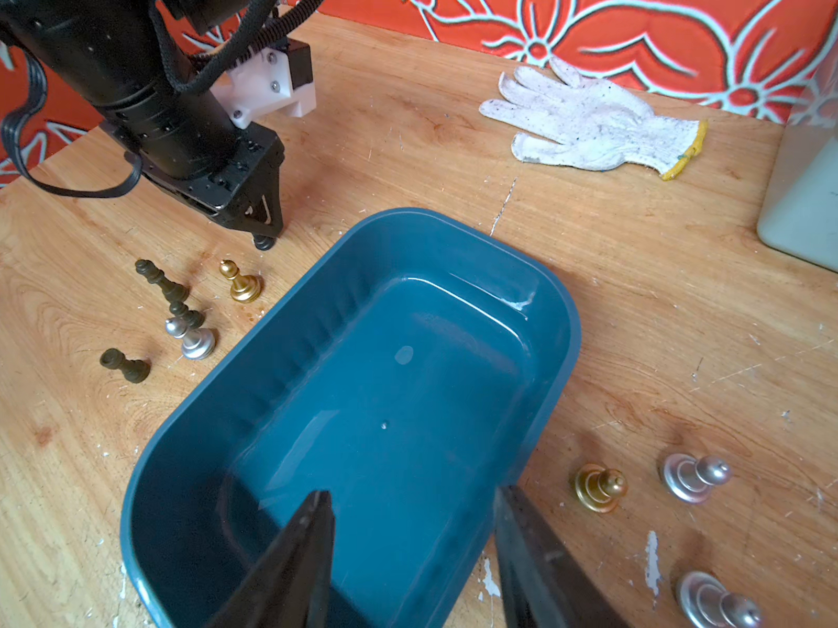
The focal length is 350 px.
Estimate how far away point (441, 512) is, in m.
0.215
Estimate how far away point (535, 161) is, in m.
0.360
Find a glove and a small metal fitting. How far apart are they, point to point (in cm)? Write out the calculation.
Glove: pixel (604, 127), depth ≈ 35.6 cm
Small metal fitting: pixel (712, 607), depth ≈ 17.1 cm
Offset across the image ≈ 30.9 cm
Depth offset = 35.6 − 17.1 = 18.5 cm
Straight-line distance = √(offset across the image² + depth offset²) = √(30.9² + 18.5²) = 36.0 cm
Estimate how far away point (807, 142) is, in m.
0.251
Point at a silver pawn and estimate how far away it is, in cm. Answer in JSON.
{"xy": [691, 476], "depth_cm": 20.1}
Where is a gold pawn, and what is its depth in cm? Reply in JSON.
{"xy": [244, 282], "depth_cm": 30.8}
